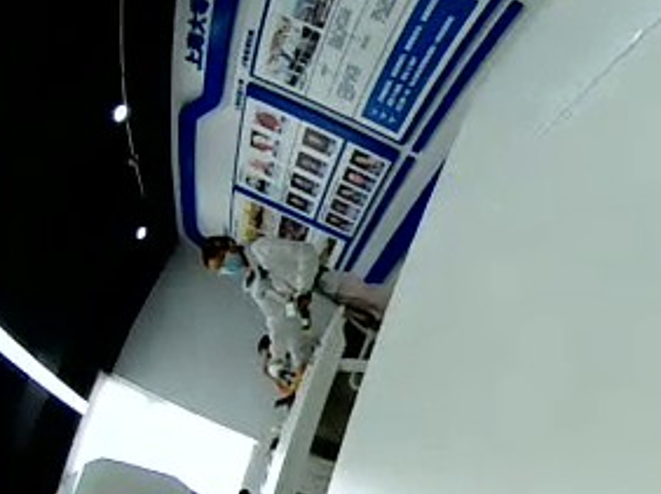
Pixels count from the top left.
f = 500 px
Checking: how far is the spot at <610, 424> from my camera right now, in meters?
0.145 meters.
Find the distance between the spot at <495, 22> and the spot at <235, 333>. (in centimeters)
323.2 centimeters.
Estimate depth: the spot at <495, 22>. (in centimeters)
202.2 centimeters.
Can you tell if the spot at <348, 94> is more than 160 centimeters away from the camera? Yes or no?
Yes.
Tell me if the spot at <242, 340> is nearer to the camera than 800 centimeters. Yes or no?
Yes.
